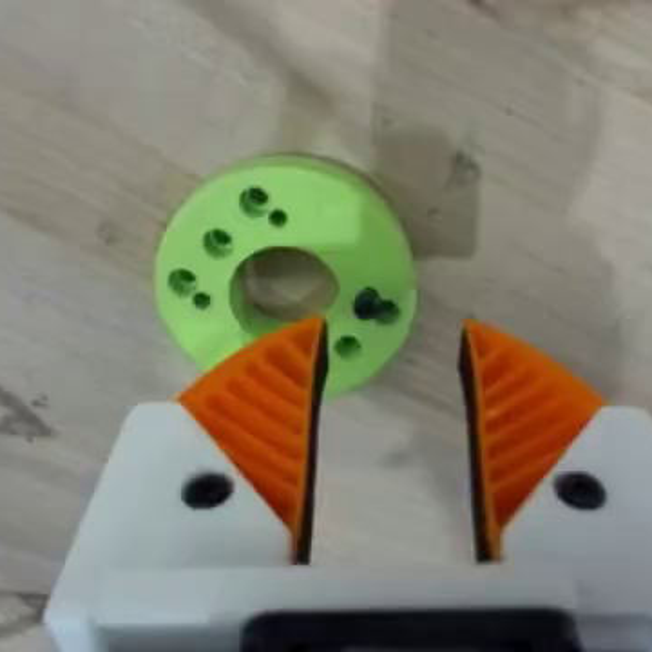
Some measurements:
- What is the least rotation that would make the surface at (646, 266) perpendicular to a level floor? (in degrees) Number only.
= 90
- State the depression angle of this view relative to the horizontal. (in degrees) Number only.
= 61
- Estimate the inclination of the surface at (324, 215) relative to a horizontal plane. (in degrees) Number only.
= 4
